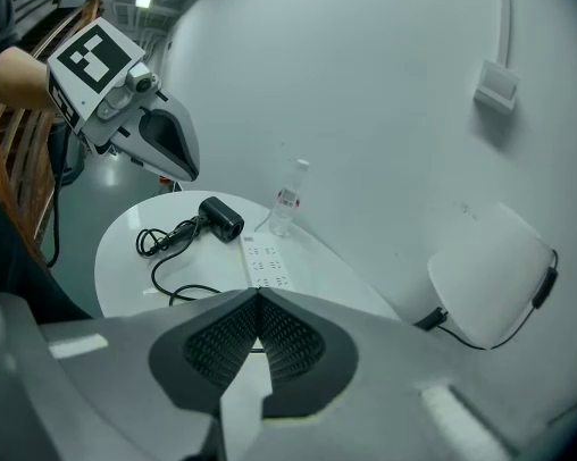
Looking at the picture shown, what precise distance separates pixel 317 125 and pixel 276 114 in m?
0.197

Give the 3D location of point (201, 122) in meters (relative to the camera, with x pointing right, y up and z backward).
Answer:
(-0.619, 0.784, -0.989)

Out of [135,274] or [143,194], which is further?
[143,194]

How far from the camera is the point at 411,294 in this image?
0.422 m

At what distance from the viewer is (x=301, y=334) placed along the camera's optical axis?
0.072 metres

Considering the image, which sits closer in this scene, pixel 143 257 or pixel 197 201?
pixel 143 257

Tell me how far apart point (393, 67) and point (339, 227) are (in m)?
0.466

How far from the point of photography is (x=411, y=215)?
0.384 m

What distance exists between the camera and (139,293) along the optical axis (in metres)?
0.239

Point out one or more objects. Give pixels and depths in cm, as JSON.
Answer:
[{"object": "dryer", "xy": [220, 216], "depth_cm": 40.0}]

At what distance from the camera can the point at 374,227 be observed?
45.7 centimetres

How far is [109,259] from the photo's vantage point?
0.808 feet

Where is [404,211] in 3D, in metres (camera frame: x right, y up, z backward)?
(0.290, 0.039, -0.394)

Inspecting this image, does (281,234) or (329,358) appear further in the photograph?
(281,234)

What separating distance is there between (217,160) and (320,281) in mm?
897

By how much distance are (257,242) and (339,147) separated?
352 millimetres

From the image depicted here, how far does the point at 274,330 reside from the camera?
0.090 metres

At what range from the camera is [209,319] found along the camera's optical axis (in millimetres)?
67
